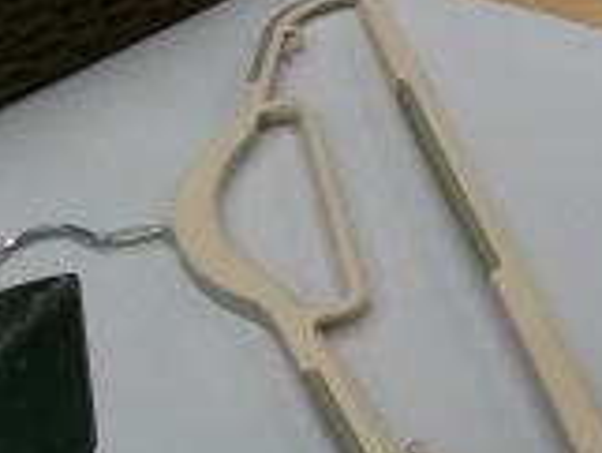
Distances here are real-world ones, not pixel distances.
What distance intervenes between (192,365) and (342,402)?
6.2 cm

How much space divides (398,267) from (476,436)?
0.09m

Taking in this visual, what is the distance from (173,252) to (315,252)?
6.1 centimetres

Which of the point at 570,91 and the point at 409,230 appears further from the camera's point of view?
the point at 570,91

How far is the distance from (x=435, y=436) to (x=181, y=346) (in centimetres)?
10.2

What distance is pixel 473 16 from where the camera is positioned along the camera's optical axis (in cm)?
48.5

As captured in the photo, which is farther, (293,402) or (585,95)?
(585,95)

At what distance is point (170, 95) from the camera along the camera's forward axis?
0.46 metres

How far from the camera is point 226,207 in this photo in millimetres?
370

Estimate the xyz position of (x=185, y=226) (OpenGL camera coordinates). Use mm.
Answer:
(-49, 0, -352)

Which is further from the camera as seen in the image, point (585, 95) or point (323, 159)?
point (585, 95)

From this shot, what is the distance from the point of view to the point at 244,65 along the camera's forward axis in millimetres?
475

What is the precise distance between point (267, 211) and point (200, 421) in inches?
4.53

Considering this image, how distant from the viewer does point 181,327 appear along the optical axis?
31.3 centimetres

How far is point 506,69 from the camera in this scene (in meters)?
0.43

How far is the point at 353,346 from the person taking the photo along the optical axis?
292 mm

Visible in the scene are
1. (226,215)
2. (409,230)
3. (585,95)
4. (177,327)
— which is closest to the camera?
(177,327)

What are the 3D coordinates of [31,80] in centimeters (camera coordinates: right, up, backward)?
(-15.0, 8.2, -47.5)

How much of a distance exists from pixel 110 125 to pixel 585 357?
0.28 m

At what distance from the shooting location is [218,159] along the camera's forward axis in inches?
15.25

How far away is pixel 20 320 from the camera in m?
0.08

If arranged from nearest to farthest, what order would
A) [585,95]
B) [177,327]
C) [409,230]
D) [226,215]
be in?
[177,327], [409,230], [226,215], [585,95]

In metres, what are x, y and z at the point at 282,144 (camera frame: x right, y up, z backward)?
(-0.008, 0.040, -0.404)
